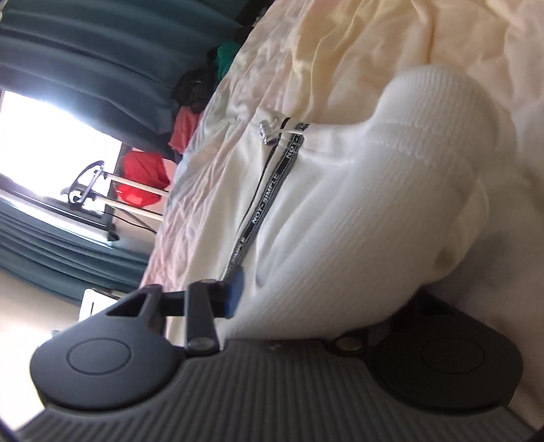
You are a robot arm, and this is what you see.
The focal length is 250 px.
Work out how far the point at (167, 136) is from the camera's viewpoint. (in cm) 133.8 centimeters.
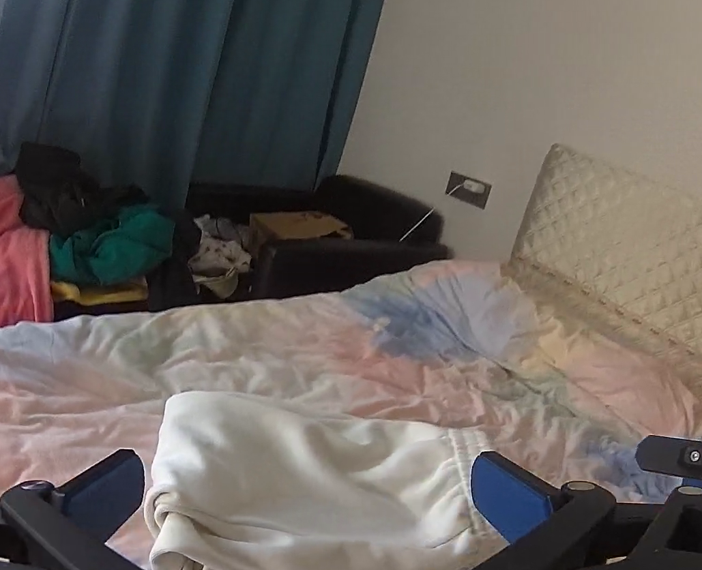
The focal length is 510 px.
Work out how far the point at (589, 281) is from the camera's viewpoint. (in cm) 123.1 centimeters.
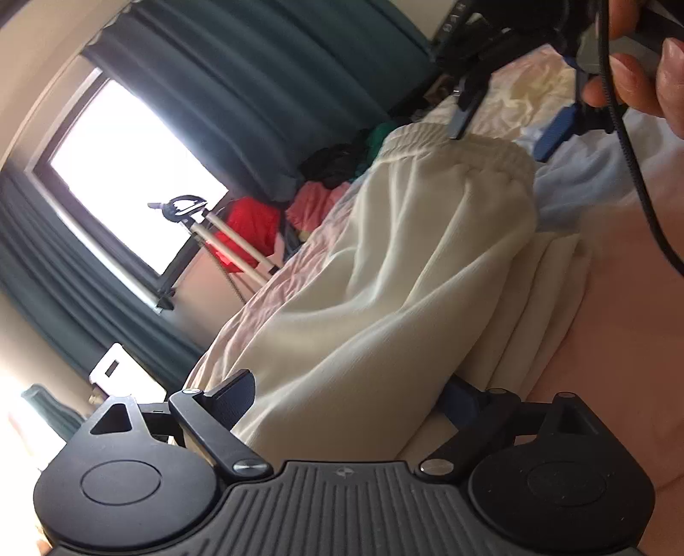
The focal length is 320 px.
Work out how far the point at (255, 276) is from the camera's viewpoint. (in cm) 116.2 centimeters.
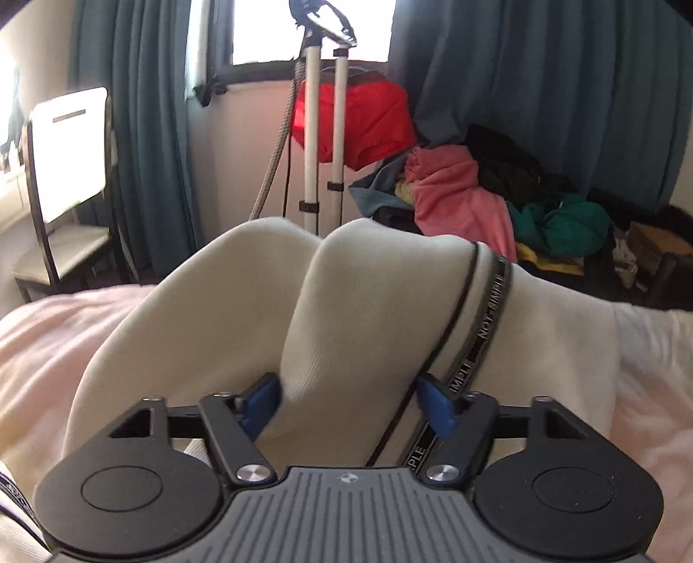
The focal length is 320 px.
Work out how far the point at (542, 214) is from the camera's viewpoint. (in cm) 78.5 centimeters.
